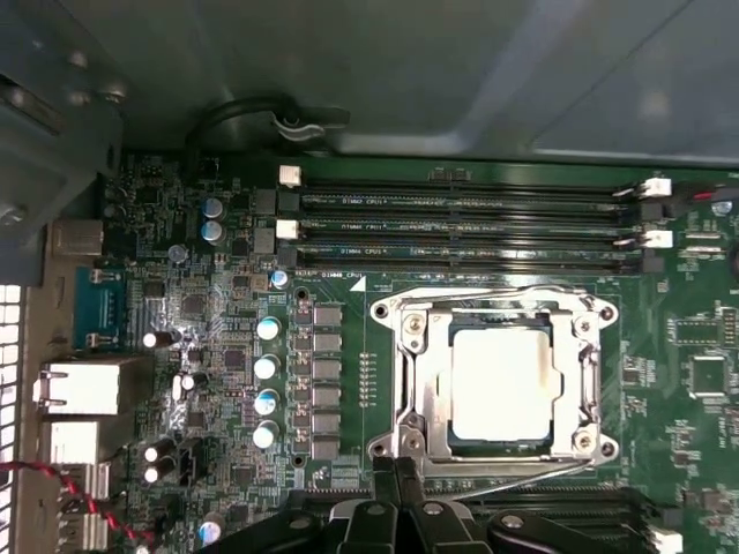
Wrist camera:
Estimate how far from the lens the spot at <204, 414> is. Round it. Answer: The depth is 18 centimetres.
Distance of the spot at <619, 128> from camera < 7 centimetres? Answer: no
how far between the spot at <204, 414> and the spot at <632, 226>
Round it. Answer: Somewhere around 19 centimetres.
